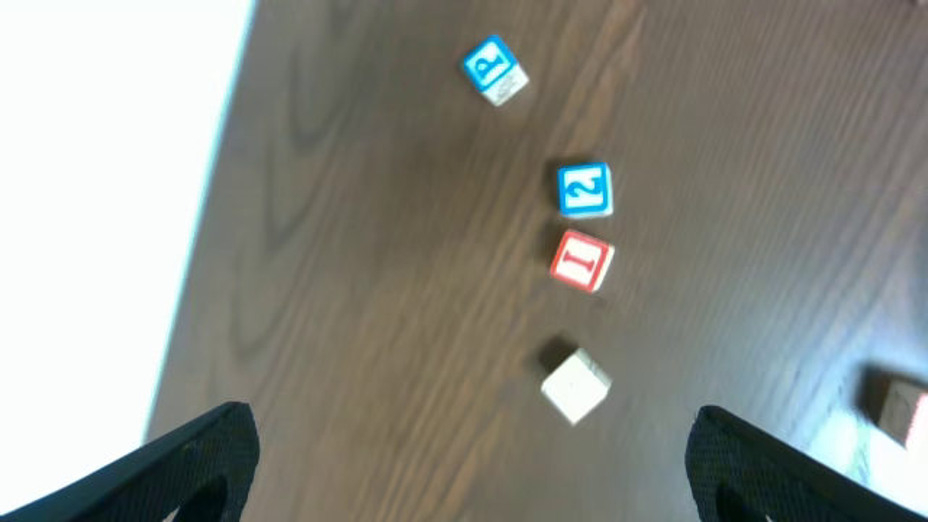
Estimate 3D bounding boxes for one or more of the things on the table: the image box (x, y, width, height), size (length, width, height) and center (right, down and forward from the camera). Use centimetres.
1. white cube: [541, 348, 71, 77]; [3.4, 3.2, 3.0]; [7.5, 7.9, 30.5] cm
2. blue number cube: [463, 35, 65, 71]; [3.2, 3.1, 3.1]; [2.4, -13.1, 32.9] cm

